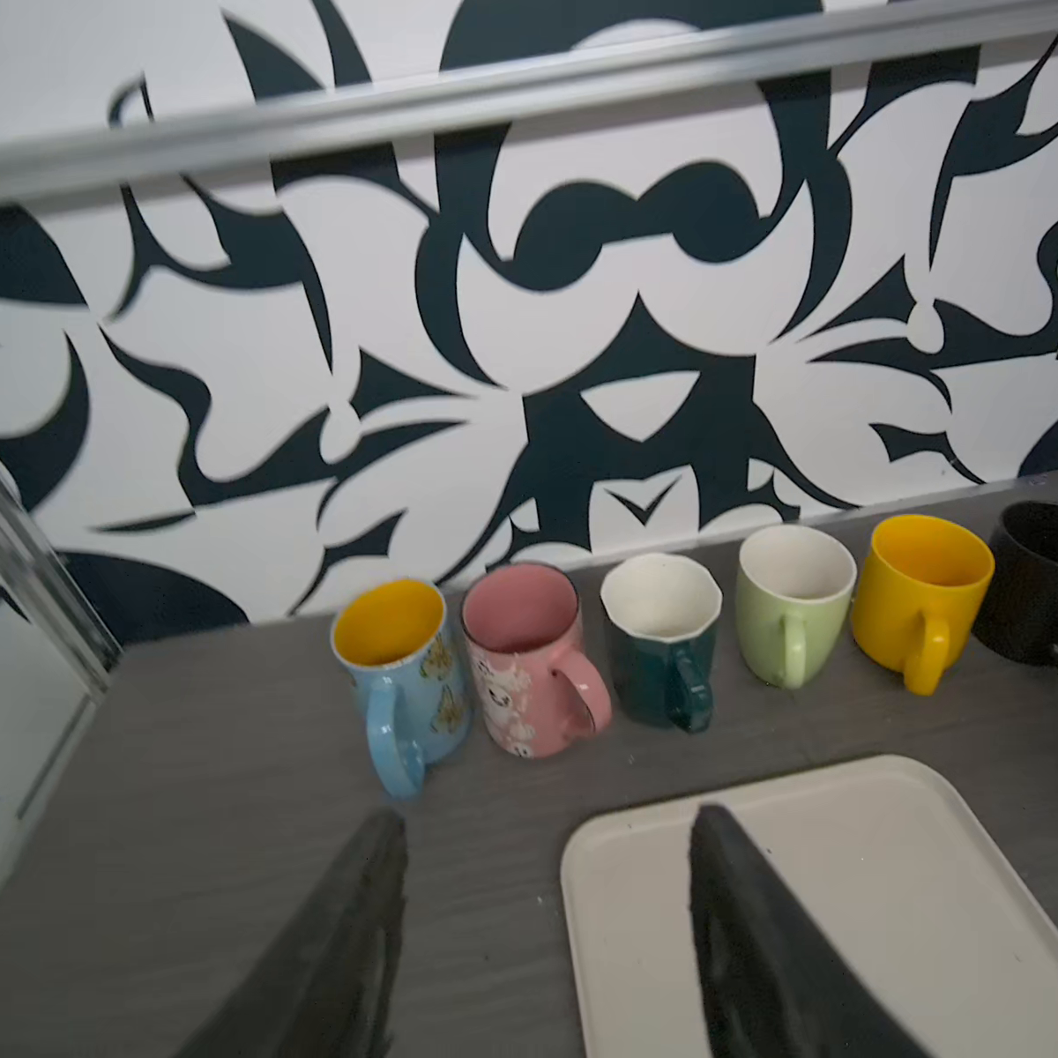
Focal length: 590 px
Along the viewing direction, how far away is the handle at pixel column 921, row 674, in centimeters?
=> Close to 42.3 cm.
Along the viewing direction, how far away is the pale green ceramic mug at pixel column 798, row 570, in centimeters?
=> Close to 48.0 cm.
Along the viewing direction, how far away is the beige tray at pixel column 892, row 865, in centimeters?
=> Close to 37.4 cm.
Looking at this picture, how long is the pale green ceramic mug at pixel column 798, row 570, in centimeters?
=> Approximately 11.9 cm.
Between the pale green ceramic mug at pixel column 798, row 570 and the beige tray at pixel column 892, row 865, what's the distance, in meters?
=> Around 0.195 m.
